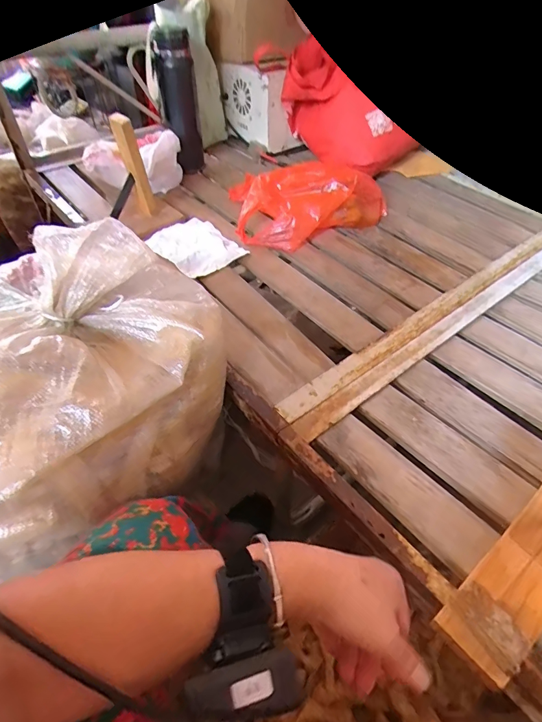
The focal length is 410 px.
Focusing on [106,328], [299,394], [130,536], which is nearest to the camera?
[130,536]

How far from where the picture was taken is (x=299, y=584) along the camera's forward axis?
0.284 m

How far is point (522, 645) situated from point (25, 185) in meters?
1.271

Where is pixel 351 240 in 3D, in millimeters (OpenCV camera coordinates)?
(151, -225, 769)

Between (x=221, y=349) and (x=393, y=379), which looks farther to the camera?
(x=393, y=379)

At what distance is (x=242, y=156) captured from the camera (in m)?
1.032

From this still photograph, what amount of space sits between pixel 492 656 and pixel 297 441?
252 millimetres

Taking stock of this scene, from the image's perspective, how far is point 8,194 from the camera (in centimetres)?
106.5

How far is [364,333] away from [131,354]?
33.6cm

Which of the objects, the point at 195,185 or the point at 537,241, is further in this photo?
the point at 195,185

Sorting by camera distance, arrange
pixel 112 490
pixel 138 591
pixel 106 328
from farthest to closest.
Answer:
pixel 106 328
pixel 112 490
pixel 138 591

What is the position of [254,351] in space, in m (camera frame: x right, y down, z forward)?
(-0.022, -0.013, 0.559)

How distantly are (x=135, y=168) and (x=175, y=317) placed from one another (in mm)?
397

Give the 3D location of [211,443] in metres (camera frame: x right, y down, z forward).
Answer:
(-0.117, 0.161, 0.801)

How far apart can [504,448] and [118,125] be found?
0.709 m

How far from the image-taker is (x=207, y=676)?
25.2cm

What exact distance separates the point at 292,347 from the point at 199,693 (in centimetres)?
41.1

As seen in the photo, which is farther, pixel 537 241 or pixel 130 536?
pixel 537 241

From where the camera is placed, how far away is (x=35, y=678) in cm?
21.6

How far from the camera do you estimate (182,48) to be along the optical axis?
2.687ft

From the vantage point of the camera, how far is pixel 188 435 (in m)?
0.455

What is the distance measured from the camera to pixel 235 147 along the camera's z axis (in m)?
1.059

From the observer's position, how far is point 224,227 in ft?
2.592
